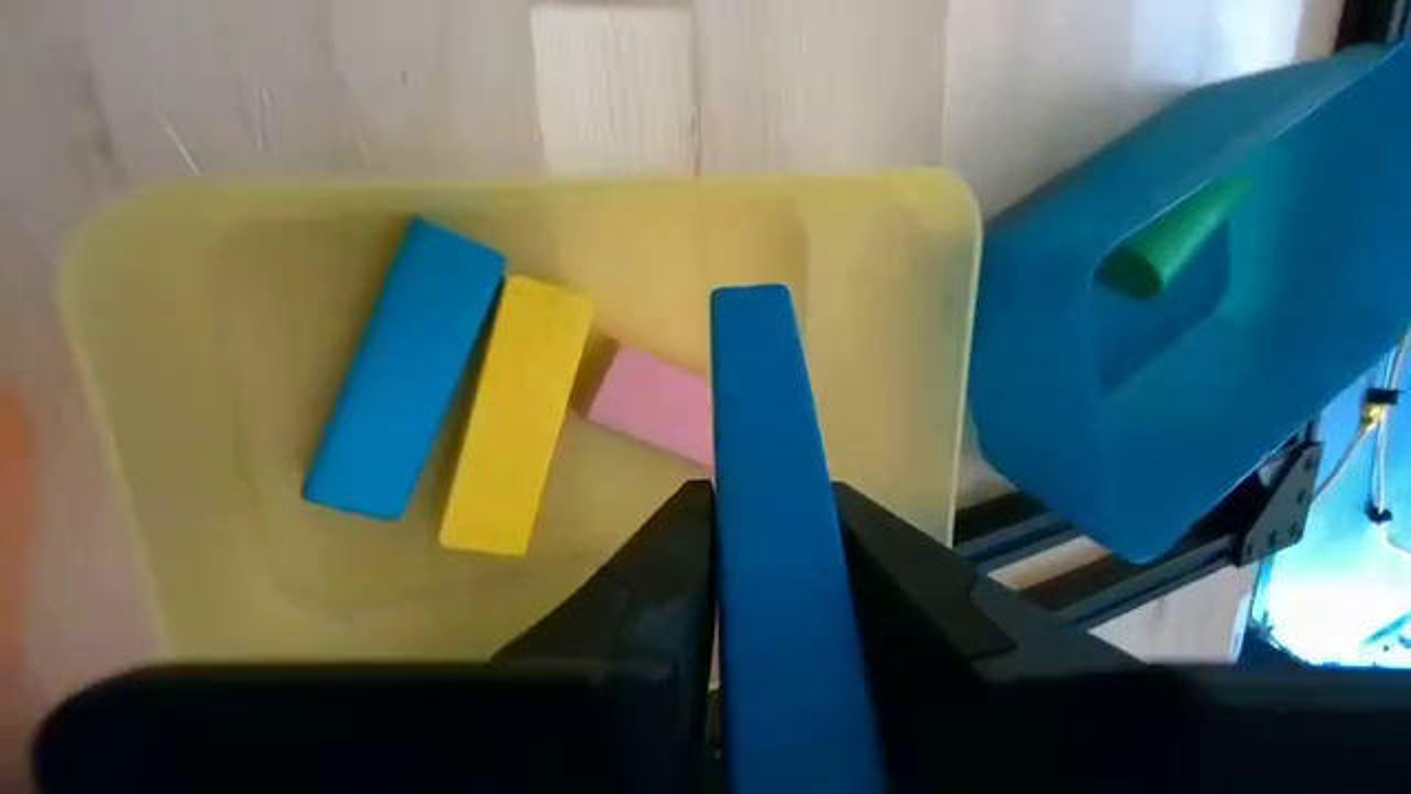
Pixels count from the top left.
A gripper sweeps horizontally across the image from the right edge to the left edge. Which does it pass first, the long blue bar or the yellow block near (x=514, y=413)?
the long blue bar
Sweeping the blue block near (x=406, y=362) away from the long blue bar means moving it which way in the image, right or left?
left
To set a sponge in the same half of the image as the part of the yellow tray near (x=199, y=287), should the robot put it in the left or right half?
left
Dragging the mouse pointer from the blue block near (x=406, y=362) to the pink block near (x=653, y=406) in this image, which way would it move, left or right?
right
